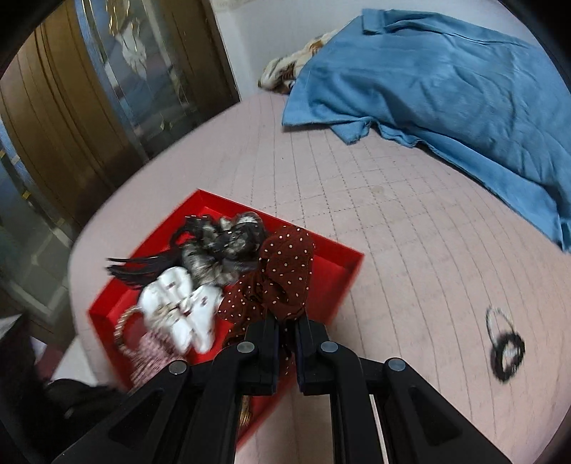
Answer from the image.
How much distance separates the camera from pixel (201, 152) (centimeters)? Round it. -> 45 centimeters.
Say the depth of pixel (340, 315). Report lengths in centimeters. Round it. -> 19 centimeters.
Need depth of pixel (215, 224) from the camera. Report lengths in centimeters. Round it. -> 21 centimeters.
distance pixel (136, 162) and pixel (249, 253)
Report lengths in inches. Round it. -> 35 inches.
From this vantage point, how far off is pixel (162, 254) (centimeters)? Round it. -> 23 centimeters.
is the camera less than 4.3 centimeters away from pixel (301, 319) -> No.
